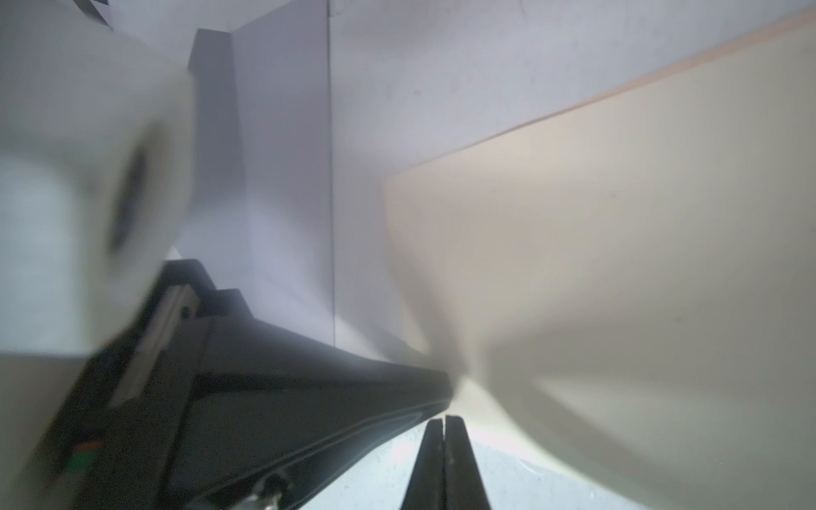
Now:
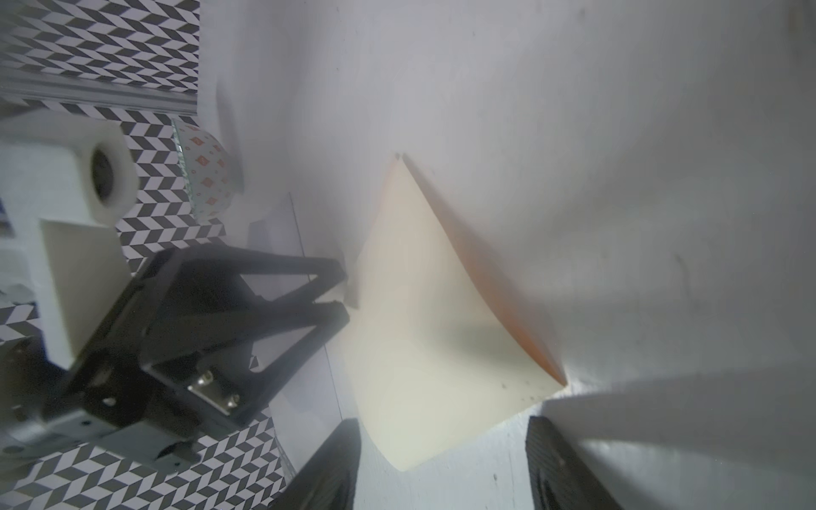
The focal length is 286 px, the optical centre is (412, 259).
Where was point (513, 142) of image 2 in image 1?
out of view
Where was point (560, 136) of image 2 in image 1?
out of view
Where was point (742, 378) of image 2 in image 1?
out of view
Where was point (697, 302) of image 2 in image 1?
out of view
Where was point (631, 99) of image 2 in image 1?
out of view
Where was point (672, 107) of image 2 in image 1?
out of view
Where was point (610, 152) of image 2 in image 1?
out of view
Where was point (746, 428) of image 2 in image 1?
out of view
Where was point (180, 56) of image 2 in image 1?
out of view
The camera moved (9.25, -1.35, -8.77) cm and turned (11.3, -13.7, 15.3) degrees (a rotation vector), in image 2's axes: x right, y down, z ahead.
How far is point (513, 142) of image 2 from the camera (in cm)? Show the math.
Same point in image 1: out of view, so can't triangulate
Estimated depth ≈ 7.8 cm
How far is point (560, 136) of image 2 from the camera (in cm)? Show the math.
Same point in image 1: out of view, so can't triangulate
Estimated depth ≈ 6.9 cm
